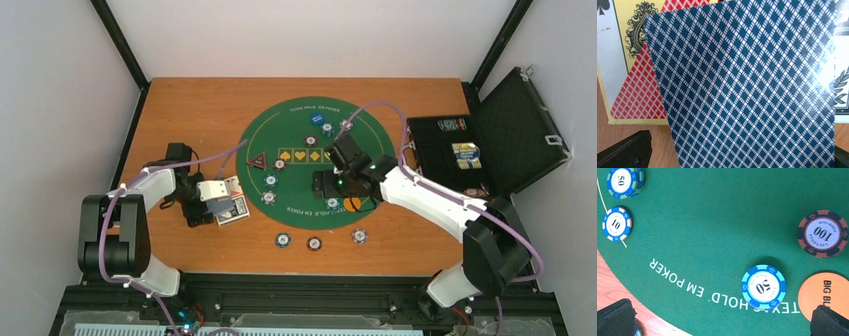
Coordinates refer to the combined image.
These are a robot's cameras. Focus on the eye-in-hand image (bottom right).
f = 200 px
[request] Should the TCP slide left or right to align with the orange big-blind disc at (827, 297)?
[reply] right
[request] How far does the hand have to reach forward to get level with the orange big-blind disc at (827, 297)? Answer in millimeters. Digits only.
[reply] 64
